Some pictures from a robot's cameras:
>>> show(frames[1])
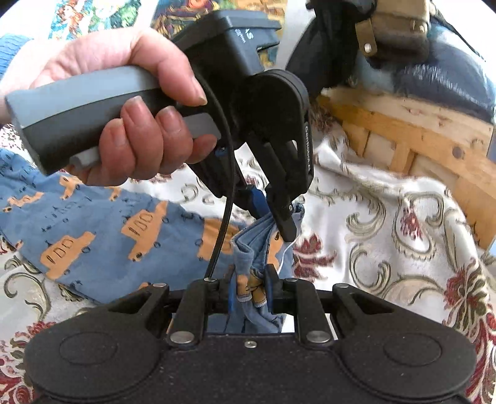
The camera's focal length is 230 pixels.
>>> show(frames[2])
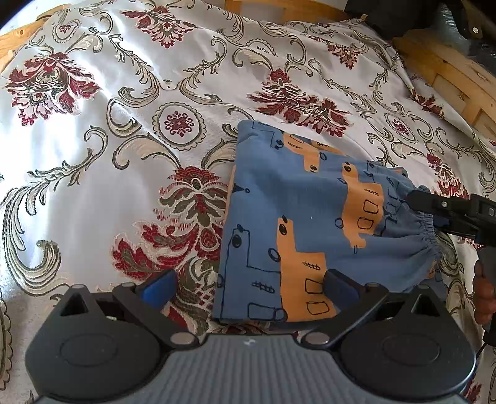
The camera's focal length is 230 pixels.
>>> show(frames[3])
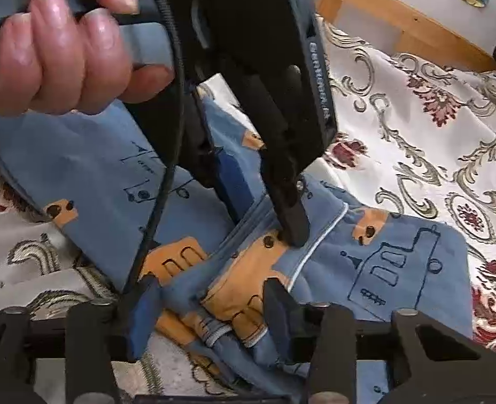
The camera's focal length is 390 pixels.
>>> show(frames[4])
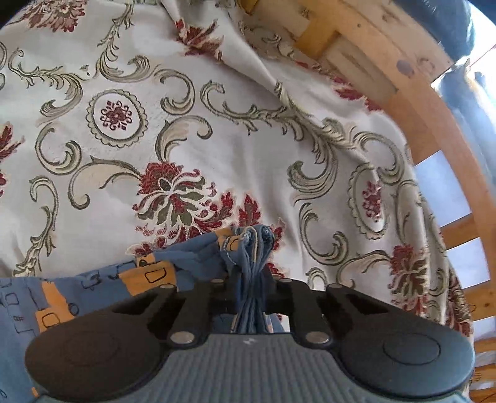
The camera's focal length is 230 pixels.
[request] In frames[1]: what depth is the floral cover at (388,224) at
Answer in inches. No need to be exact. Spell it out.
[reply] Ten inches
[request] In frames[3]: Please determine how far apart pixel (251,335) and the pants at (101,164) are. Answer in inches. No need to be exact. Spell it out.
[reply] Five inches
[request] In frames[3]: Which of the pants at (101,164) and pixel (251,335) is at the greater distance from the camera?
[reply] The pants at (101,164)
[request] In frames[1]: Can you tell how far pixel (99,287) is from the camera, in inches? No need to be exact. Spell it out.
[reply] Seven inches
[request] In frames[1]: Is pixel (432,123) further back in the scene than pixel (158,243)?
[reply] Yes
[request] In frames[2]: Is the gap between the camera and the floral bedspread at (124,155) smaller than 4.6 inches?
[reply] No
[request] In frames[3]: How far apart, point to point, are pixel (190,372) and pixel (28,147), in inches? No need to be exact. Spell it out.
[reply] Six inches
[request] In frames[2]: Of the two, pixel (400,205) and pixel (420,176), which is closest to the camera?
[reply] Pixel (400,205)
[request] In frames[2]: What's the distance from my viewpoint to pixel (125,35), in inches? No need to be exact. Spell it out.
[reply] Ten inches
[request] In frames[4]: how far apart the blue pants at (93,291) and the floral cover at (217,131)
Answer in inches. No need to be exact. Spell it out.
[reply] Eight inches
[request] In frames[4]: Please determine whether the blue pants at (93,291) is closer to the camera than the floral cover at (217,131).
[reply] Yes
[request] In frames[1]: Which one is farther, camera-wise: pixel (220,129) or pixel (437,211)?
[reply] Pixel (437,211)
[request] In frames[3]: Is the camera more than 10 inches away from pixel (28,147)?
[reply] No
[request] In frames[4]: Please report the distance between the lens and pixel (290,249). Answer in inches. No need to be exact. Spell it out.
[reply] Nine inches
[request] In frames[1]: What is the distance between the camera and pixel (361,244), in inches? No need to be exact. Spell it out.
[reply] Eleven inches
